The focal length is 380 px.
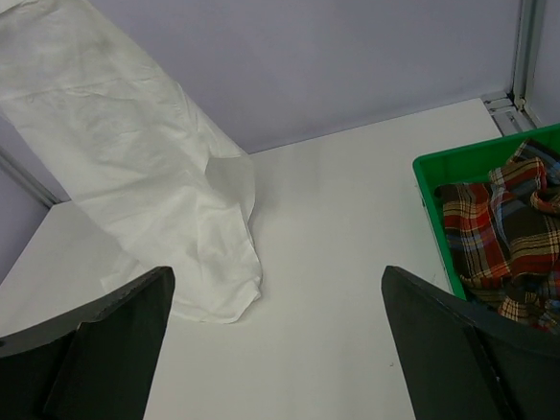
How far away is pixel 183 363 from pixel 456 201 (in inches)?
17.78

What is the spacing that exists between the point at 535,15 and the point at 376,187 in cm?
38.3

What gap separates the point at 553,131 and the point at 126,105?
0.62 metres

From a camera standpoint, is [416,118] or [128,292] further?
[416,118]

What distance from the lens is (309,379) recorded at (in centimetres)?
47.4

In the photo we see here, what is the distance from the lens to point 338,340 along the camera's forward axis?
19.55 inches

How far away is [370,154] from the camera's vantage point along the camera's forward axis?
0.74 metres

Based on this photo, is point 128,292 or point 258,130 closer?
point 128,292

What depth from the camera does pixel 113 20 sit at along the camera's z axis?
704 mm

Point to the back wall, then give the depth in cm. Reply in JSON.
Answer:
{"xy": [353, 55], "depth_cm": 72.1}

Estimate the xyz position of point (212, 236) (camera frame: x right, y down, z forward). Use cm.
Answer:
(-11.7, 4.6, 65.0)

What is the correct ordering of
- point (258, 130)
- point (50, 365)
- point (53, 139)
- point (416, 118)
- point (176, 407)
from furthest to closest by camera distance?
point (258, 130)
point (416, 118)
point (53, 139)
point (176, 407)
point (50, 365)

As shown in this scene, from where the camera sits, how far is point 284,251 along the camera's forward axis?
0.64 metres

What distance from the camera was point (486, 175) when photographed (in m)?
0.60

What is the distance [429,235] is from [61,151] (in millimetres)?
612

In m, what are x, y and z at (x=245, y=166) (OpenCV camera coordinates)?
(-0.056, -0.070, 0.607)

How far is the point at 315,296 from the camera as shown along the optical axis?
0.56m

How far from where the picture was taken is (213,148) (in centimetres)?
54.2
